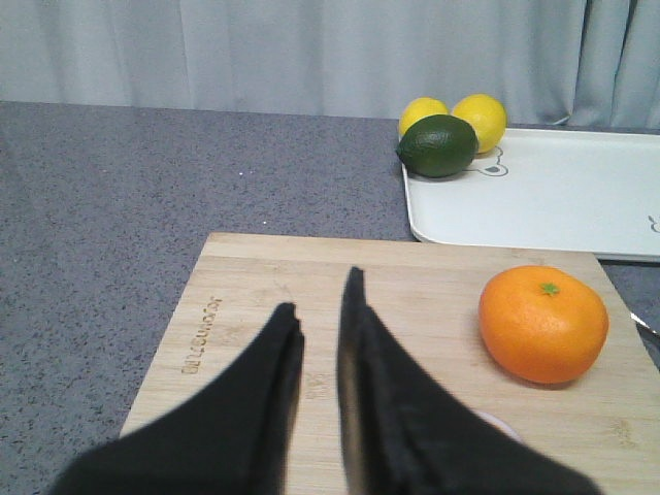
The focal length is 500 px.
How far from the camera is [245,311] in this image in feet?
1.190

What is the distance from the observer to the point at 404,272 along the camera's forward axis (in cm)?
40.3

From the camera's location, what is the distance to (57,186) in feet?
1.769

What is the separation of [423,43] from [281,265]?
404 mm

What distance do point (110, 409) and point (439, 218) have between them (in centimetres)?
32.9

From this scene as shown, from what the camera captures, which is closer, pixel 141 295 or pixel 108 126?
pixel 141 295

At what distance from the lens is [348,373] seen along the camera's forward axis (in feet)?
0.340

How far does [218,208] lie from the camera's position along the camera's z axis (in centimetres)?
50.8

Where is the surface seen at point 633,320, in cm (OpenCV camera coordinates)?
(21.9, 6.9, 36.8)

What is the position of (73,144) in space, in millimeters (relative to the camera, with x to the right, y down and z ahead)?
(-314, -98, 623)

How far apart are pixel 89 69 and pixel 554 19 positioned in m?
0.616

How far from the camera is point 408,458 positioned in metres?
0.065

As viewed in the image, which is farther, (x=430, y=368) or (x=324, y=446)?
(x=430, y=368)

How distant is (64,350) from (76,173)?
0.274 meters

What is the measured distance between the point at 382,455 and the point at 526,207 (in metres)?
0.487

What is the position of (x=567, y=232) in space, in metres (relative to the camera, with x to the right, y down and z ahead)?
(0.225, 0.007, 0.483)

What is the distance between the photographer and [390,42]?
0.663 meters

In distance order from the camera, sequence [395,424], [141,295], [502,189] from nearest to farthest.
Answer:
[395,424]
[141,295]
[502,189]

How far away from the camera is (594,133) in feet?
2.147

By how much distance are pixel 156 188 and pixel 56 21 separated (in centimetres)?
31.5

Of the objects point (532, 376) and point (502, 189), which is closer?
point (532, 376)

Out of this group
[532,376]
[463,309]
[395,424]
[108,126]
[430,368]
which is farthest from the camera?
[108,126]

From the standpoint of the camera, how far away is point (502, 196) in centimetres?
53.9
